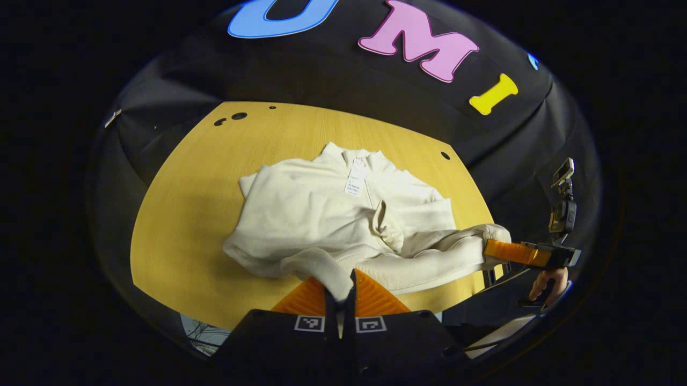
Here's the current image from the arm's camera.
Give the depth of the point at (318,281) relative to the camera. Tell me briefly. Around 107 mm.
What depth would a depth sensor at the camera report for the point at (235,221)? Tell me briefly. The depth is 270 mm.
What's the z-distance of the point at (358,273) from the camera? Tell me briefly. Maybe 125 mm.
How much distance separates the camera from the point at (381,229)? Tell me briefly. About 297 mm.
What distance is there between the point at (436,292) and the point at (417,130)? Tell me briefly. Straight line: 716 mm.
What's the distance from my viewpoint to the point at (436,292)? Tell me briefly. 272 mm, roughly.
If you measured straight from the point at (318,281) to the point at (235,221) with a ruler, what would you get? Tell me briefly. It's about 243 mm.
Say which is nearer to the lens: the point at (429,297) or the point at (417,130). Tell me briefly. I'd say the point at (429,297).
